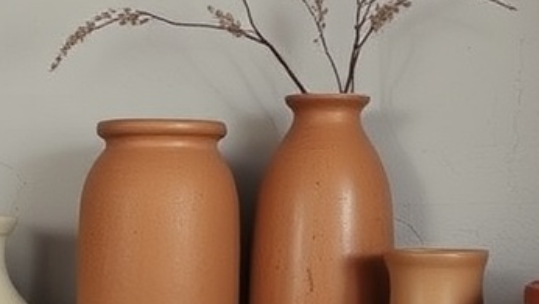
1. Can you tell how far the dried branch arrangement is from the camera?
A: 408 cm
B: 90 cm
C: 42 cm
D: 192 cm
D
